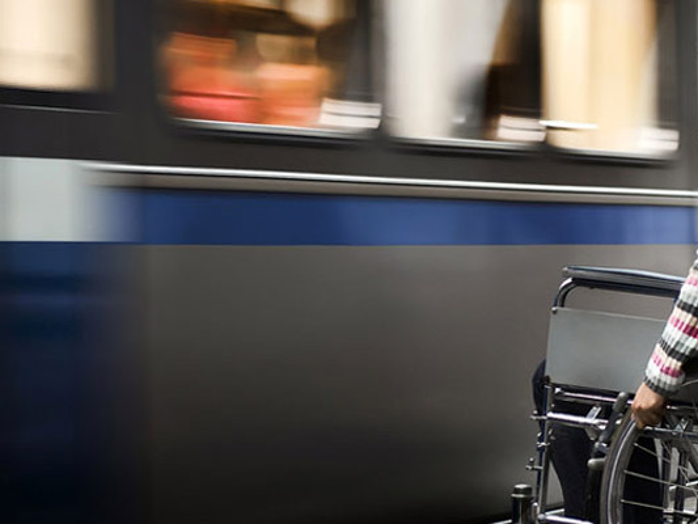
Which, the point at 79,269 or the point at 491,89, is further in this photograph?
the point at 491,89

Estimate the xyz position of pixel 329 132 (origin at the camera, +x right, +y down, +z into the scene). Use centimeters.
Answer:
(-5, -32, 453)

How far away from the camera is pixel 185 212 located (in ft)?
13.6

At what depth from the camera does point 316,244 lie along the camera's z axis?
4504 mm

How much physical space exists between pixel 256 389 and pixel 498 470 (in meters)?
1.07

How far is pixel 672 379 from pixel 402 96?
1.65 metres

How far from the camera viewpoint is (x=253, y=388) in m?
4.37

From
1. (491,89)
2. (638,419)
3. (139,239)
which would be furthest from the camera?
(491,89)

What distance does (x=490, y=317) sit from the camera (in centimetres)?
511

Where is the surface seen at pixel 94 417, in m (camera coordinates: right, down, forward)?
(-0.55, 0.34, 3.97)

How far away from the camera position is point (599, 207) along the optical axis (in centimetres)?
548

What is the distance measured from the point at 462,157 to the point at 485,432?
2.59ft

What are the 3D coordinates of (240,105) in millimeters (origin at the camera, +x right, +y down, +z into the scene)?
(-257, -370, 4316)

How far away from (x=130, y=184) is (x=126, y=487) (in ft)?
2.21

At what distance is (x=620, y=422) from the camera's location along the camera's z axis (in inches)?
139

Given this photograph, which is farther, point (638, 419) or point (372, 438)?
point (372, 438)

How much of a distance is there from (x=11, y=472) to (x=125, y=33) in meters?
0.99

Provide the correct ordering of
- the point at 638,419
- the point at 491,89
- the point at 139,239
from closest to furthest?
the point at 638,419
the point at 139,239
the point at 491,89

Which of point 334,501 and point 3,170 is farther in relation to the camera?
point 334,501

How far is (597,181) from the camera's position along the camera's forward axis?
18.0ft

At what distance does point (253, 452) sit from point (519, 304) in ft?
3.79

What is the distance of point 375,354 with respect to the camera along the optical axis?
186 inches

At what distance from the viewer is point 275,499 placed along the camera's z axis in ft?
14.6
